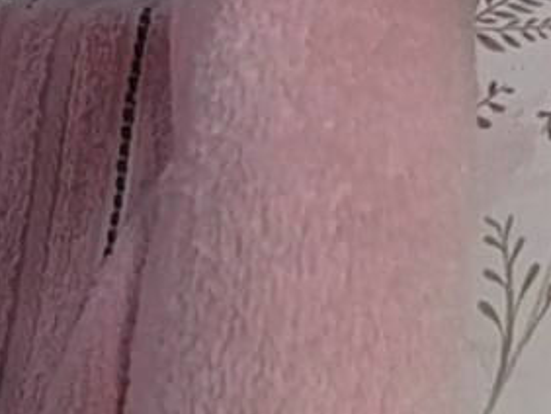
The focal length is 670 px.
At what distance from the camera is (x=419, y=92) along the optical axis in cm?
9.3

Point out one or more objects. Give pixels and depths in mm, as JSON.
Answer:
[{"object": "fluffy roll", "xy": [305, 282], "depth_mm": 85}]

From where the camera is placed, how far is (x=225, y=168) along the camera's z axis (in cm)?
9.0

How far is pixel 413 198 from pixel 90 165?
75 millimetres

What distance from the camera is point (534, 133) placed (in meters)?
0.133

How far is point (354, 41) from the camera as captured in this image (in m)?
0.091

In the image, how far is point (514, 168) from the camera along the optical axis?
13.1 cm

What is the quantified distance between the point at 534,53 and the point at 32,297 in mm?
120

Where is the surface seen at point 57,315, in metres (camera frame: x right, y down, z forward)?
(-0.042, 0.021, 0.122)

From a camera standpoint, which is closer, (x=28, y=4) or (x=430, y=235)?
(x=430, y=235)

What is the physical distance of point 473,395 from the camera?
0.379ft

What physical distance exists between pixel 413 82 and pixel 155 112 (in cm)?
6.2

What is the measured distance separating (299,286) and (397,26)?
40mm

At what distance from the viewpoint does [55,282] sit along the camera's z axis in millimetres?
125

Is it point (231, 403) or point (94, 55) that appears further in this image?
point (94, 55)

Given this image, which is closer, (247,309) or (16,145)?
(247,309)

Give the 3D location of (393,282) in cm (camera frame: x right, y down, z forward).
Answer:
(1.5, 1.0, 8.6)

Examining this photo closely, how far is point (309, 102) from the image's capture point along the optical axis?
8.9 cm
